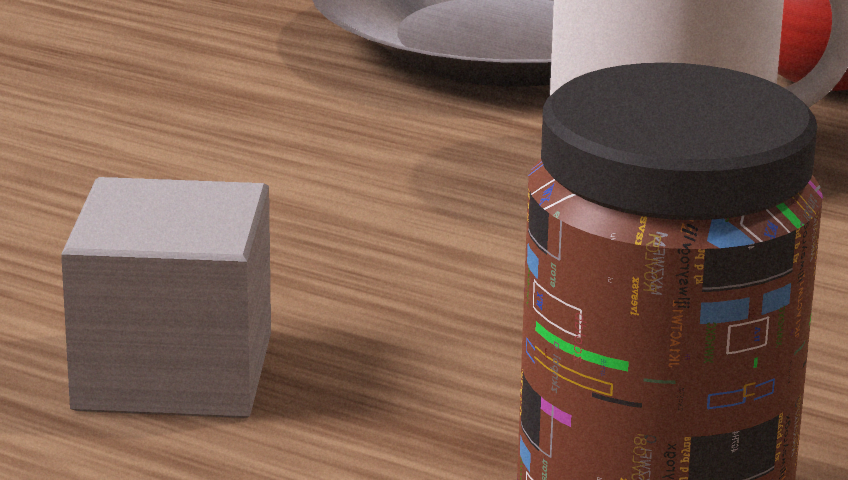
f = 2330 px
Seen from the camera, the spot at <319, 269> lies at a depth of seventy-four centimetres.
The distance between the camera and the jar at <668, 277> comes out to fifty-three centimetres.
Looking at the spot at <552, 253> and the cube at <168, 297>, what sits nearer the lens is the spot at <552, 253>.
